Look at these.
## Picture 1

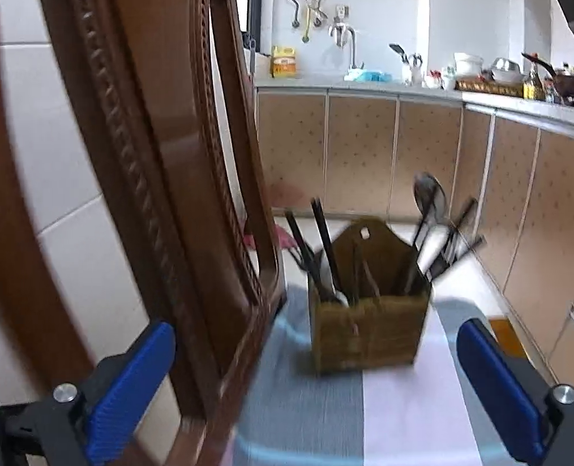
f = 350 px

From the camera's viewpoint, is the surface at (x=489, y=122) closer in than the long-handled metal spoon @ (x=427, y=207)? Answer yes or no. No
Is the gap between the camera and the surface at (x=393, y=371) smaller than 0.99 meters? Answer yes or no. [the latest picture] Yes
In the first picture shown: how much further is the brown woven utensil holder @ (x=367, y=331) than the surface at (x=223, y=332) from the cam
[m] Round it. 0.07 meters
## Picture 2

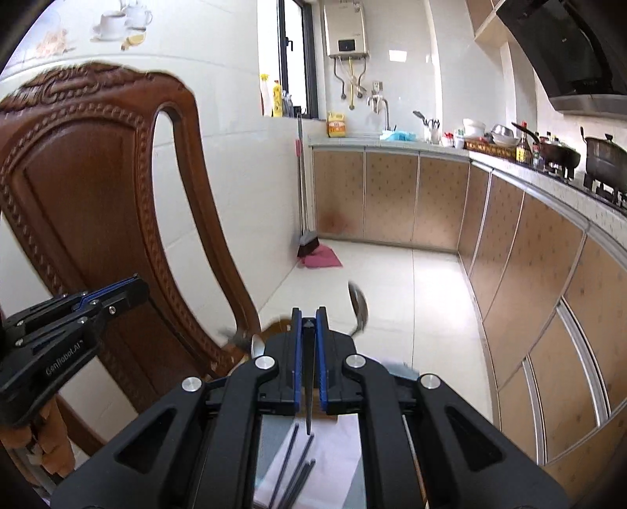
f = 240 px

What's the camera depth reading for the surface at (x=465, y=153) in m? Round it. 1.26 meters
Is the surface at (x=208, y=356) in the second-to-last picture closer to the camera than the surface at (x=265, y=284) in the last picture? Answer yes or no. Yes
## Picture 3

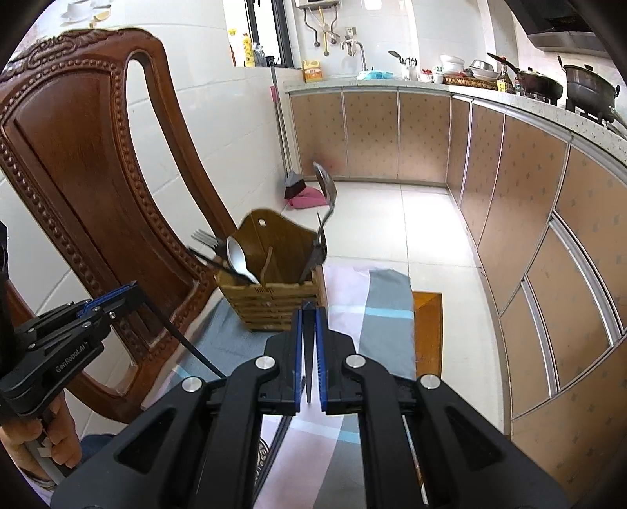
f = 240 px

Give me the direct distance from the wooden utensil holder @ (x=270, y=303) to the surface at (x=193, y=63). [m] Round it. 0.94 meters
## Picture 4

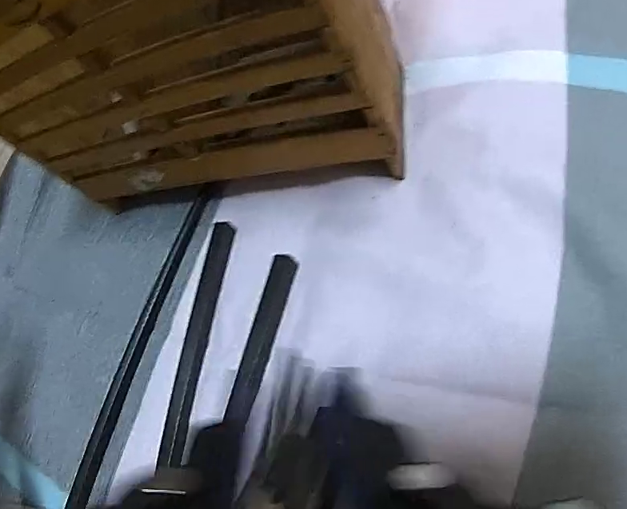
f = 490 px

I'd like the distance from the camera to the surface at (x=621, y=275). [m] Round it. 0.12 meters
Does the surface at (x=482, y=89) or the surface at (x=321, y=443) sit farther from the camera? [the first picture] The surface at (x=482, y=89)
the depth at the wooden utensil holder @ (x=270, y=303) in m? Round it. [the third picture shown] 0.33 meters
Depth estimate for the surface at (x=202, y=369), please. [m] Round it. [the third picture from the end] 0.33 meters
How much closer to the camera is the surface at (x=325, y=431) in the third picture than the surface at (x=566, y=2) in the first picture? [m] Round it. 0.68 meters
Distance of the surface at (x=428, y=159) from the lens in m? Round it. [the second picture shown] 1.38 meters
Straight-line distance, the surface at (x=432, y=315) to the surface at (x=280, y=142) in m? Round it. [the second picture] 1.22 meters
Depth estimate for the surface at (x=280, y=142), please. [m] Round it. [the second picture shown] 1.19 meters
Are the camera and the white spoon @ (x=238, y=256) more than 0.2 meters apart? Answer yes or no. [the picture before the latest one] Yes
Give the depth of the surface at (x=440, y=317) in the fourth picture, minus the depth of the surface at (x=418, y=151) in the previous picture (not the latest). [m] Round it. -1.34 meters
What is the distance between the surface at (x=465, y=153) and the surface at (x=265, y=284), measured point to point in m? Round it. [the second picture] 1.51 meters
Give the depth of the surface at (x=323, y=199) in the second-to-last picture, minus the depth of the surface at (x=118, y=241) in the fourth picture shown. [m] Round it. 1.36 meters
